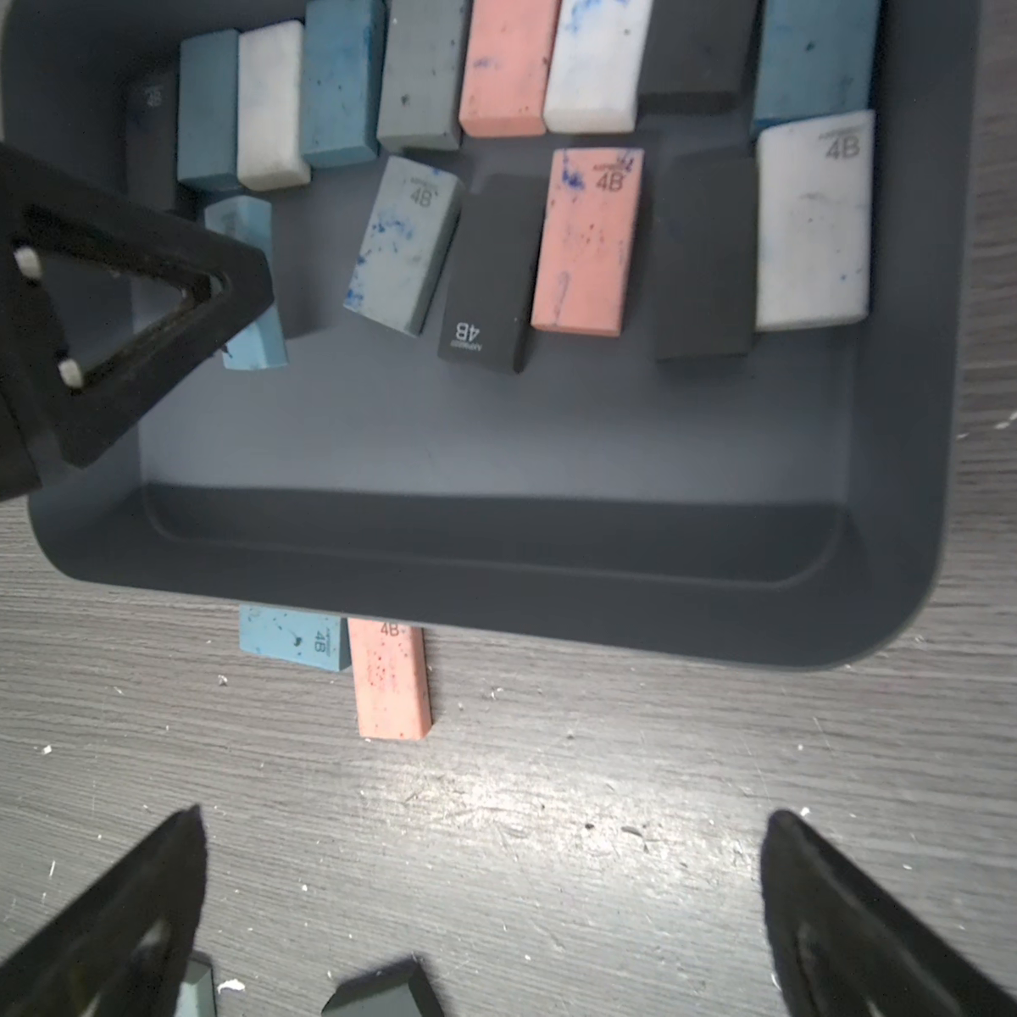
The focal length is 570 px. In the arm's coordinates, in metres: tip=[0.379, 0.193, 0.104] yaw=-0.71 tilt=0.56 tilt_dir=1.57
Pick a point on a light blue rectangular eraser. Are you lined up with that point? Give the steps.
Light blue rectangular eraser: at (258, 348)
Spot straight below the gripper: (606, 673)
Error right in the picture ~ -0.105 m
Error up in the picture ~ 0.093 m
Picture right, in the arm's axes = (cos(yaw), sin(yaw)) = (cos(-0.71), sin(-0.71)) = (0.758, -0.652)
Picture up, in the arm's axes = (-sin(yaw), cos(yaw)) = (0.652, 0.758)
Move = error right * picture right + error up * picture up = -0.105 * (0.758, -0.652) + 0.093 * (0.652, 0.758) = (-0.019, 0.139) m
Target = tip + move = (0.379, 0.193) + (-0.019, 0.139) = (0.360, 0.332) m
Length of the move = sqrt((-0.019)**2 + 0.139**2) = 0.140 m
Lined up (within 0.02 m)? 0.140 >= 0.02, so no
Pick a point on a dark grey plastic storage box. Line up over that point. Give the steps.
Dark grey plastic storage box: at (500, 571)
Spot straight below the gripper: (606, 673)
Error right in the picture ~ -0.033 m
Error up in the picture ~ 0.028 m
Picture right, in the arm's axes = (cos(yaw), sin(yaw)) = (cos(-0.71), sin(-0.71)) = (0.758, -0.652)
Picture up, in the arm's axes = (-sin(yaw), cos(yaw)) = (0.652, 0.758)
Move = error right * picture right + error up * picture up = -0.033 * (0.758, -0.652) + 0.028 * (0.652, 0.758) = (-0.007, 0.043) m
Target = tip + move = (0.379, 0.193) + (-0.007, 0.043) = (0.372, 0.236) m
Length of the move = sqrt((-0.007)**2 + 0.043**2) = 0.044 m
Lined up to begin with (within 0.02 m)? 0.044 >= 0.02, so no
